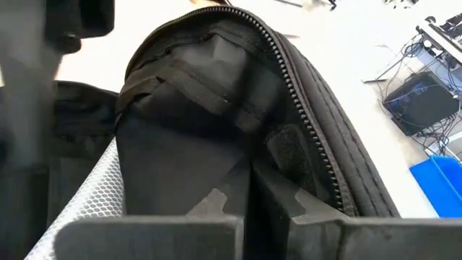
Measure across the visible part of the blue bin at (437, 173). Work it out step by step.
Real span ~ 48.1 cm
Edge pixels: (436, 156), (436, 211)
Span in the image = 211 - 156 = 55 px
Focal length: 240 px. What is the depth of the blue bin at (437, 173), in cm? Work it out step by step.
Distance from the camera = focal length * real span / span in the image = 240 * 48.1 / 55 = 209.9 cm
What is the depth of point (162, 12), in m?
0.49
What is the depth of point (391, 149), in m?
2.23
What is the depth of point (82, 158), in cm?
25.5
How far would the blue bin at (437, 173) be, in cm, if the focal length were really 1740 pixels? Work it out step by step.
Distance from the camera = focal length * real span / span in the image = 1740 * 48.1 / 55 = 1521.7 cm
